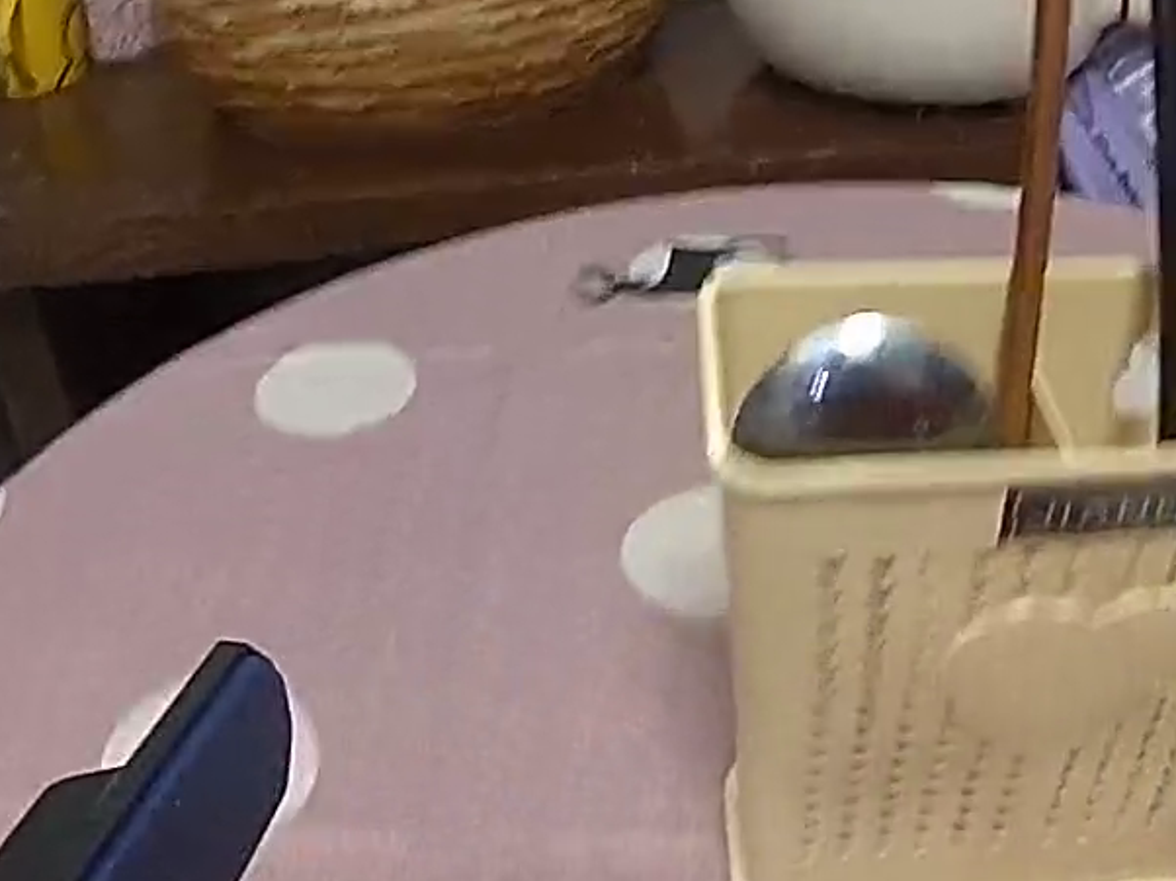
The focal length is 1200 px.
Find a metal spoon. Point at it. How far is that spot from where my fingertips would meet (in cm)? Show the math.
Where the fingertips would meet: at (740, 623), depth ≈ 13.1 cm
Metal spoon: at (866, 383), depth ≈ 20.2 cm
Forward = object depth − fingertip depth = 20.2 − 13.1 = 7.1 cm
Right of the fingertips ≈ 2.1 cm
Down from the fingertips ≈ -2.2 cm
Straight-line distance = √(forward² + right² + down²) = √(7.1² + 2.1² + (-2.2)²) = 7.7 cm
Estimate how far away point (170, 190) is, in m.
0.68
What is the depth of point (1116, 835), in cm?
26.3
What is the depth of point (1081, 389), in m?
0.27
